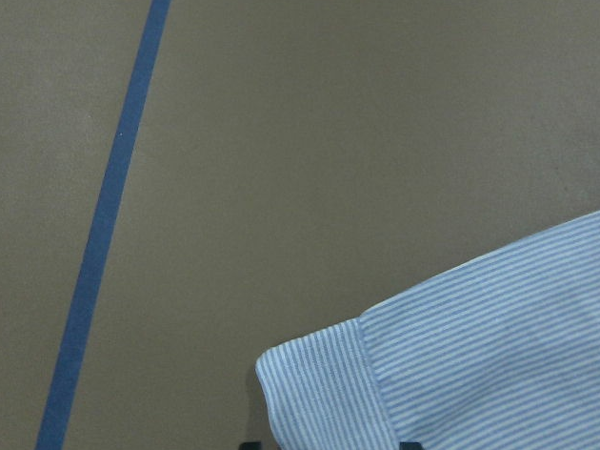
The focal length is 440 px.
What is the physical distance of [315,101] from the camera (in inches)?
8.62

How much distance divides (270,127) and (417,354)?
0.400 feet

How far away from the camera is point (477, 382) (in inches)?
6.73

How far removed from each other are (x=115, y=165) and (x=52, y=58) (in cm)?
7.4

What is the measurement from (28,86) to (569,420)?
282 millimetres

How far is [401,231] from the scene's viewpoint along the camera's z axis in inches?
7.72

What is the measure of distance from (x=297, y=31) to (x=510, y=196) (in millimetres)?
135

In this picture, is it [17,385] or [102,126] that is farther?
[102,126]

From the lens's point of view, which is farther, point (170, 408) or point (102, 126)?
point (102, 126)

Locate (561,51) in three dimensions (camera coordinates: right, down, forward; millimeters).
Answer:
(136, -90, 230)

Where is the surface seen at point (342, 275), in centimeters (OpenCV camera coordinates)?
(1.8, 2.1, 18.9)

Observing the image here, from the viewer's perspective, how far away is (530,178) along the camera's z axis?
0.673ft

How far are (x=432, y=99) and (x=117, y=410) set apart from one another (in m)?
0.197

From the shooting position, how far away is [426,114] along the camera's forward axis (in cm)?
21.7

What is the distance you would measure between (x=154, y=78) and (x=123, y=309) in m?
0.116

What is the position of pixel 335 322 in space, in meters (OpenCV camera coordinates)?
(0.015, 0.040, 0.183)

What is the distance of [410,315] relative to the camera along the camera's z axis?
7.09 inches

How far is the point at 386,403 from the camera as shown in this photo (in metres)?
0.167

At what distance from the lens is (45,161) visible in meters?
0.207

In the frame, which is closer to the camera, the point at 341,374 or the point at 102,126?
the point at 341,374

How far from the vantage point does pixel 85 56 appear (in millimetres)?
228

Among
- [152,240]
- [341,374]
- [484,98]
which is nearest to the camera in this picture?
[341,374]

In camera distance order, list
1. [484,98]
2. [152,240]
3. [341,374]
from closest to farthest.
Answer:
[341,374] < [152,240] < [484,98]
